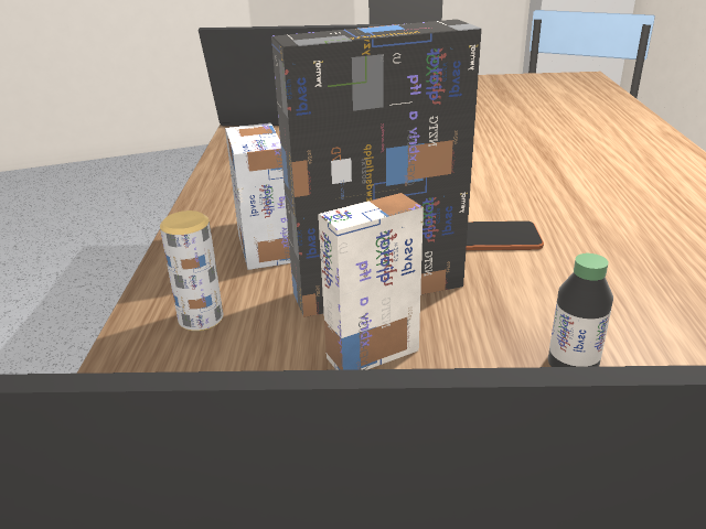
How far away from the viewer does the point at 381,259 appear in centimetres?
63.1

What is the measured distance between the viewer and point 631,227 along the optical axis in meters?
0.953

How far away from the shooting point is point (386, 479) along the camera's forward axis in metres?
0.481

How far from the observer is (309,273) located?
748 millimetres

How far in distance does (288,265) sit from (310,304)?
13.0 centimetres

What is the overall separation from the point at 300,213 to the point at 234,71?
28.14 inches

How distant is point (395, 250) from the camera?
0.635 meters

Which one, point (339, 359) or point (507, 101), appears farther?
point (507, 101)

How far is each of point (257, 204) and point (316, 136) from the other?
191 millimetres

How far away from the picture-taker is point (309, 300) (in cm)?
76.6

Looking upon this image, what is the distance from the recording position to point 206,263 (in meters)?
0.719

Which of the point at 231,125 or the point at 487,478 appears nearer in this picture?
the point at 487,478

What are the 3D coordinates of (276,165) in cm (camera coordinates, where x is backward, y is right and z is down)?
(-81.5, -9.6, -12.3)

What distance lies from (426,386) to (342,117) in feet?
1.095

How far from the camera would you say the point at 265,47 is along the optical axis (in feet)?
4.173

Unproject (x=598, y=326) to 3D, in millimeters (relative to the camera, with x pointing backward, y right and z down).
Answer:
(-640, 239, 61)

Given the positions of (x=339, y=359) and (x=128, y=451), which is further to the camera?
(x=339, y=359)
